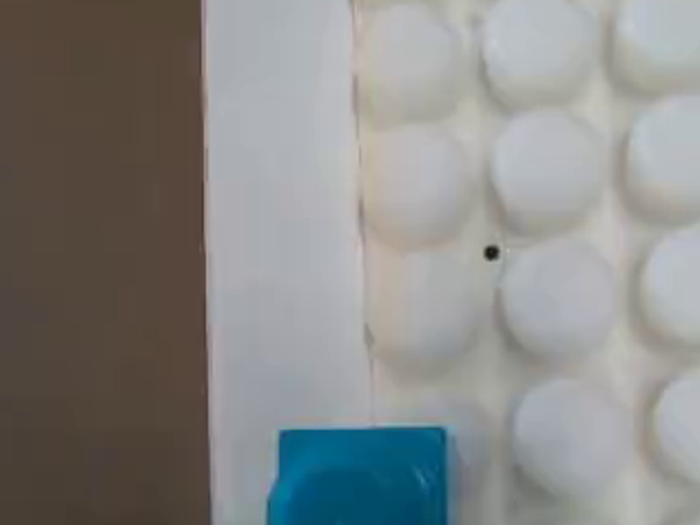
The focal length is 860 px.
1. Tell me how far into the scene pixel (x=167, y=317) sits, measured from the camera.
24.3 centimetres
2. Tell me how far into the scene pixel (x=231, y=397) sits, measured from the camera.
22.8 centimetres
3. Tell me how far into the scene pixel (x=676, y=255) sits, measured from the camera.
18.6 centimetres
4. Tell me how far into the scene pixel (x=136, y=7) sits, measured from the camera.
27.0 centimetres
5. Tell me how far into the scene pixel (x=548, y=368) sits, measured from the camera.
19.4 centimetres
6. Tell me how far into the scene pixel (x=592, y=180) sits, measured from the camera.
19.8 centimetres
